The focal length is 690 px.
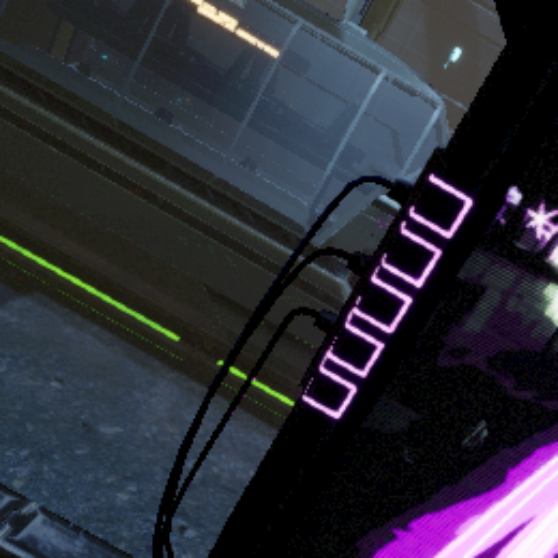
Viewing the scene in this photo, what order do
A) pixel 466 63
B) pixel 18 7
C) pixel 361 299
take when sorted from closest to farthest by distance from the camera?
pixel 361 299 < pixel 18 7 < pixel 466 63

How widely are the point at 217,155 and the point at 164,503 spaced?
9331 millimetres

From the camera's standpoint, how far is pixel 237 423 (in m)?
11.6

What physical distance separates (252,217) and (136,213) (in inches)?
76.2

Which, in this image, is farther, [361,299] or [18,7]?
[18,7]

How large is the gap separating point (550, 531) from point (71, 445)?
26.5 ft

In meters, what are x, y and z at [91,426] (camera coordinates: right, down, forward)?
(-2.60, 2.11, 9.63)

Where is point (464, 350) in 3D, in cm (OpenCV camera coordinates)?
(53, 21, 190)

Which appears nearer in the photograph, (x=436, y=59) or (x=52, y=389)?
(x=52, y=389)

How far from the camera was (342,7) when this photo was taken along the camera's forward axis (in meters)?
27.1

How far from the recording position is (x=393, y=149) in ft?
85.5

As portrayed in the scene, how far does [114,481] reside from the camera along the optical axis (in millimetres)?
8758

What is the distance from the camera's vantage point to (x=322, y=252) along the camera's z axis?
2.07 metres

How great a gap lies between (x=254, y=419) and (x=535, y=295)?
34.4 feet

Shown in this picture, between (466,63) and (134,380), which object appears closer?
(134,380)

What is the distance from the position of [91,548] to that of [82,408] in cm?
356

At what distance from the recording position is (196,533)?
28.1 feet

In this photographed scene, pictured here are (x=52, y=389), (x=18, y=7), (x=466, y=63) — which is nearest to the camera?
(x=52, y=389)

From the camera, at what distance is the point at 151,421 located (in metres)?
10.4

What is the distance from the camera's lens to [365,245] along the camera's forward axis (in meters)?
10.8

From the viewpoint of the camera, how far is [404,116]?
23612mm

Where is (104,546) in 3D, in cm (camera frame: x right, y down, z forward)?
(-172, 267, 665)

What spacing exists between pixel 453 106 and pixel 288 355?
17939 millimetres
